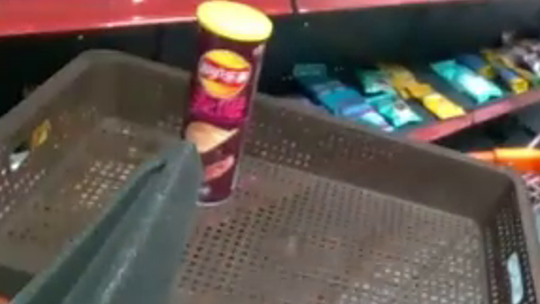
Depth estimate for the grey tray at (x=361, y=276), please.
A) 14.6 inches
B) 24.8 inches
-> B
From the camera, how far is the spot at (x=342, y=82)?
A) 51.9 inches
B) 6.1 inches
C) 25.4 inches
D) 12.4 inches
-> A
Which has the larger depth value, the spot at (x=51, y=21) or the spot at (x=421, y=118)?
A) the spot at (x=51, y=21)
B) the spot at (x=421, y=118)
-> B
What's the z-distance of the spot at (x=33, y=23) from the camera?
A) 27.8 inches
B) 14.3 inches
-> A
Tell me how far into the scene the spot at (x=529, y=70) sits, measured from the camera.
A) 61.5 inches
B) 134.8 inches
-> A
What's the depth of the spot at (x=471, y=8) in this frame?
A) 41.9 inches
B) 84.0 inches
C) 59.4 inches
-> C
Depth estimate for the spot at (x=384, y=261), please.
A) 25.7 inches
B) 14.6 inches
-> A
How far off is the grey tray at (x=361, y=276) from the spot at (x=421, y=118)?
A) 28.2 inches
B) 72.5 inches
C) 17.6 inches
D) 45.2 inches
-> A
